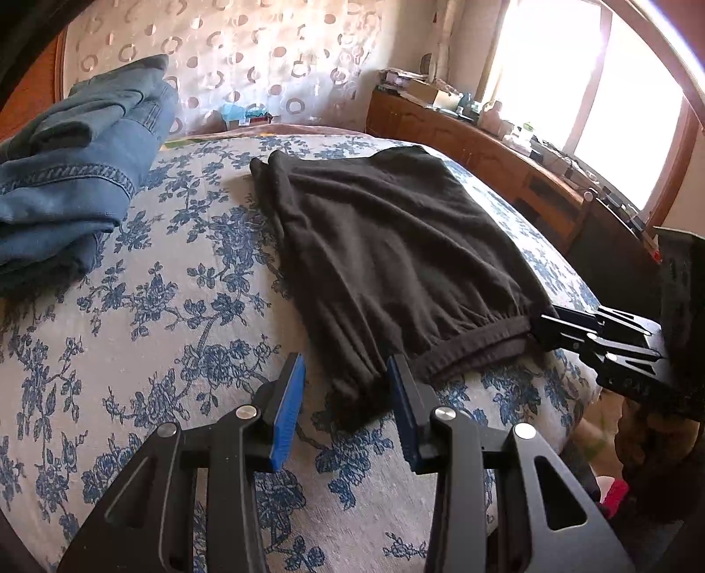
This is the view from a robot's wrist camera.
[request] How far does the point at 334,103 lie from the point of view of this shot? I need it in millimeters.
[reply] 1702 mm
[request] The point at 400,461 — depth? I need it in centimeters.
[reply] 10.7 cm
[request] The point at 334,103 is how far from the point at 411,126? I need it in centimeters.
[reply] 63.4 cm
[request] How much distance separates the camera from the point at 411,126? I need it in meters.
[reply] 1.559 m
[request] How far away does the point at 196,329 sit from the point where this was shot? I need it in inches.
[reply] 5.2 in
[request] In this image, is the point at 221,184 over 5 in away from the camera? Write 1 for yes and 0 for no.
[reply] 1
